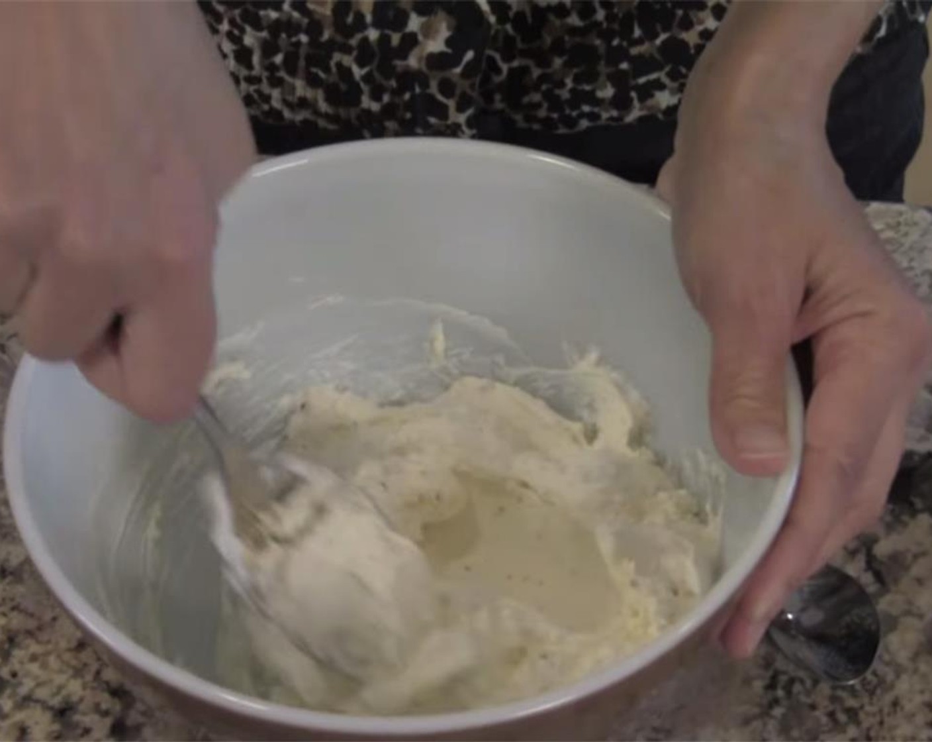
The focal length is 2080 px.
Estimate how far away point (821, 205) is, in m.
0.585
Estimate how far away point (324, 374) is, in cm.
70.6
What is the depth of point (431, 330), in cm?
70.0
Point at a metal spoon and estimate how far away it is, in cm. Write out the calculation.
Location: (264, 520)
Edge pixels: (202, 397), (339, 674)
Size in the image = sqrt((339 - 202)^2 + (674 - 397)^2) = 309 px
Real size: about 9.4 cm
Depth = focal length * real size / size in the image = 2080 * 9.4 / 309 = 63.3 cm
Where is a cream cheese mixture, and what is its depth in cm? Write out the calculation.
Location: (470, 550)
Edge pixels: (225, 639), (691, 493)
Size in the image = sqrt((691 - 225)^2 + (639 - 493)^2) = 488 px
Real size: about 14.9 cm
Depth = focal length * real size / size in the image = 2080 * 14.9 / 488 = 63.5 cm
